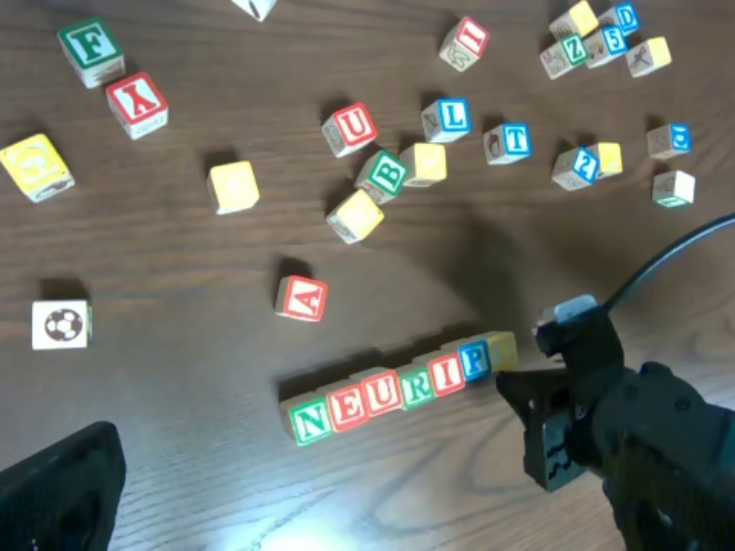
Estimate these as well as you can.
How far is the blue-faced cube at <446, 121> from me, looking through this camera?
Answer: The camera is 43.6 cm from the blue-faced cube at <446, 121>.
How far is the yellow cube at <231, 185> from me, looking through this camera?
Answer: The camera is 36.5 cm from the yellow cube at <231, 185>.
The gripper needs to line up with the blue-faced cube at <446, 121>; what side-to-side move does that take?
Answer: 7.5 cm to the right.
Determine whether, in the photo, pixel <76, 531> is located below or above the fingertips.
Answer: Pixel <76, 531> appears below the fingertips in the photo.
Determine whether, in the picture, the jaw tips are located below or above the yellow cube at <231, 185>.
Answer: The jaw tips appear below the yellow cube at <231, 185> in the picture.
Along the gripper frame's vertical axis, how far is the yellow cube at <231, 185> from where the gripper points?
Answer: In gripper coordinates, the vertical correction needed to align with the yellow cube at <231, 185> is 2.9 cm down.
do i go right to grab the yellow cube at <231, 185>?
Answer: no
